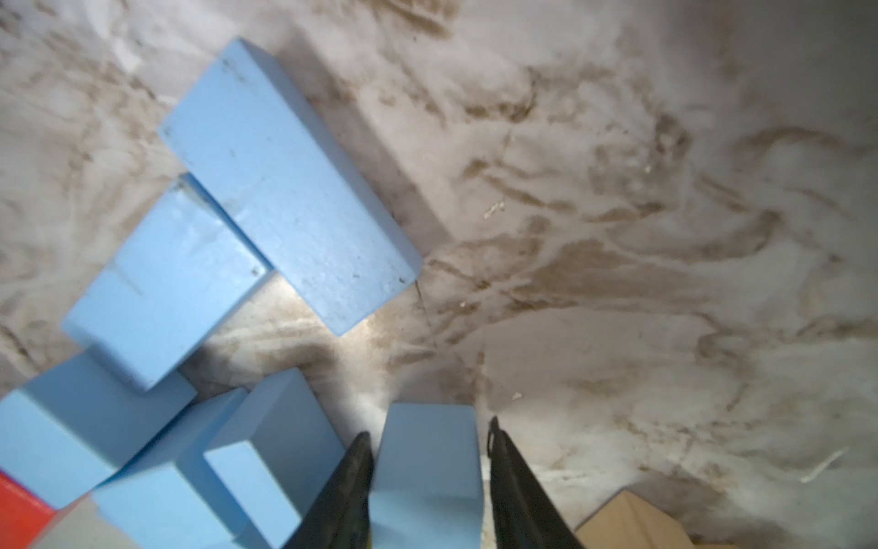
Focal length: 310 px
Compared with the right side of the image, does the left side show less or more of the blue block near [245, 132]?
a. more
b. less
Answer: a
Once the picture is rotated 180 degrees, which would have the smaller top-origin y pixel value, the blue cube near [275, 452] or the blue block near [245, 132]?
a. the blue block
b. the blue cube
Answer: b
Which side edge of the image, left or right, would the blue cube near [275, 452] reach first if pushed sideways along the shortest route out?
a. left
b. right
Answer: a
